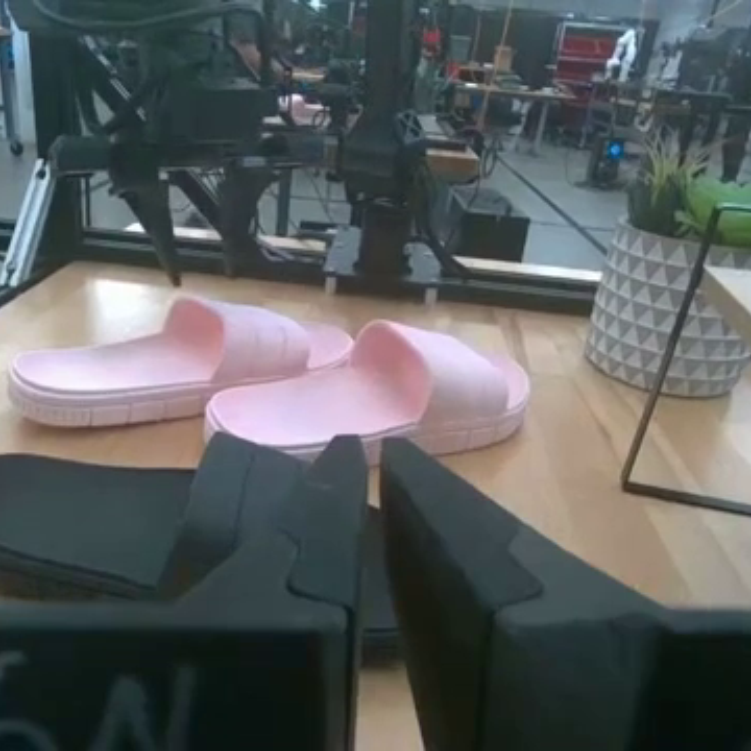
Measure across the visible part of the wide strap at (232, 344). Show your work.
True size ≈ 9.6 cm
Endpoints: (180, 336), (310, 356)
Size in pixels = √((310 − 180)² + (356 − 336)²) = 132 px
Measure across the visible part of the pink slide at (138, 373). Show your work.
True size ≈ 19.4 cm
Endpoints: (22, 414), (292, 320)
Size in pixels = √((292 − 22)² + (414 − 320)²) = 286 px
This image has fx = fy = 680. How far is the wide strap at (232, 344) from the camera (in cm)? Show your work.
Depth = focal length × true size ÷ size in pixels = 680 × 9.6 ÷ 132 = 49.5 cm
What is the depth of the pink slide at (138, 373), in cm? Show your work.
Depth = focal length × true size ÷ size in pixels = 680 × 19.4 ÷ 286 = 46.1 cm
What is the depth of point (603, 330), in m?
0.58
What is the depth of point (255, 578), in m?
0.06
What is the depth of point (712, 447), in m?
0.48
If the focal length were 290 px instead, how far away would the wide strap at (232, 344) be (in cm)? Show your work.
Depth = focal length × true size ÷ size in pixels = 290 × 9.6 ÷ 132 = 21.1 cm
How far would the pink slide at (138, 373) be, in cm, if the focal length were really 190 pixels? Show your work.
Depth = focal length × true size ÷ size in pixels = 190 × 19.4 ÷ 286 = 12.9 cm
